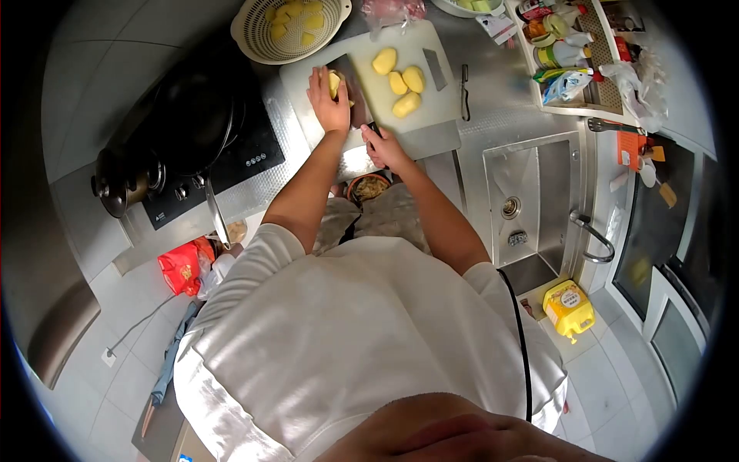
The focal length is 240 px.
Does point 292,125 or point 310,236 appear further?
point 292,125

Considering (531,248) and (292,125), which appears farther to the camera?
(531,248)

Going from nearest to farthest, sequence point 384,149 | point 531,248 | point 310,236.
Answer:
point 310,236, point 384,149, point 531,248

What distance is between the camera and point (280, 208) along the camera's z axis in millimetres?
387

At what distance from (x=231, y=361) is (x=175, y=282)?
1.459m

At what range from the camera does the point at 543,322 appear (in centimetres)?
82.1

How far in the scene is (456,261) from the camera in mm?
387

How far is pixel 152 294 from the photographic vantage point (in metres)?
0.964

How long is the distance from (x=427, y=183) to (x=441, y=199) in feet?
0.175

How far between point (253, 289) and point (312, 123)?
18.59 inches

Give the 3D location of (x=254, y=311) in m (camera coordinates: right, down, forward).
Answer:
(-0.116, 0.093, 0.228)

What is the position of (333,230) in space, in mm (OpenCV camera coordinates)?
(-74, 11, 641)

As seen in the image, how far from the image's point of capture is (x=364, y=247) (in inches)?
17.59

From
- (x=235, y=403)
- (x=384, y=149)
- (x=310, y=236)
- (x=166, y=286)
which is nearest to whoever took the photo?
(x=235, y=403)

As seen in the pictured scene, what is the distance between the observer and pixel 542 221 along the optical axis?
84.0cm

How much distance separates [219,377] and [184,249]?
1430 millimetres

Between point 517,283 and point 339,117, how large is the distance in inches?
44.96

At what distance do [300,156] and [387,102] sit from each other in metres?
0.269

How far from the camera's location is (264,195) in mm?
650

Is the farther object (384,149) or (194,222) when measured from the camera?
(194,222)

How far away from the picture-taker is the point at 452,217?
0.429m

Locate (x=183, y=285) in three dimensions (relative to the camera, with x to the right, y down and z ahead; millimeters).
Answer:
(-1145, 378, 1185)

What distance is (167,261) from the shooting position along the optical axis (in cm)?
112.1
